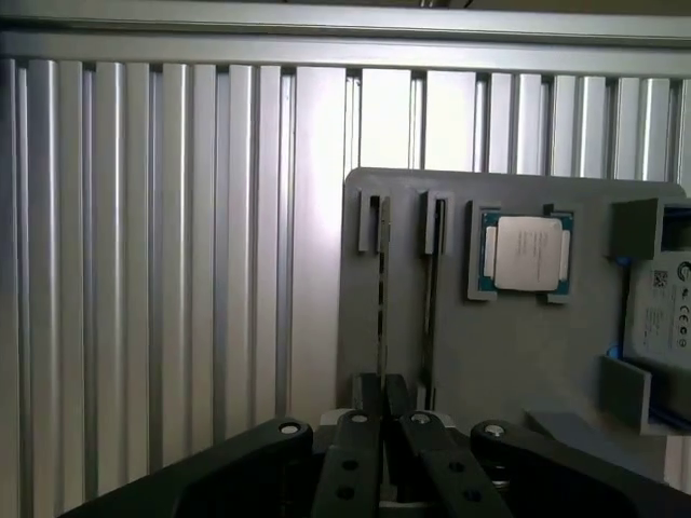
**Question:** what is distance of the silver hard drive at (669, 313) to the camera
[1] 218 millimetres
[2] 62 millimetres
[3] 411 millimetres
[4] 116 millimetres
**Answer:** 1

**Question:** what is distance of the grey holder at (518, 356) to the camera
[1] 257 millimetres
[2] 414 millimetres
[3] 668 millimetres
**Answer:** 1

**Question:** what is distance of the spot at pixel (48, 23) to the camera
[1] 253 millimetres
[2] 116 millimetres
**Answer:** 1

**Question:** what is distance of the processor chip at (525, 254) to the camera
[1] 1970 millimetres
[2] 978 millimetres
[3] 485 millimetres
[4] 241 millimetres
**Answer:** 4

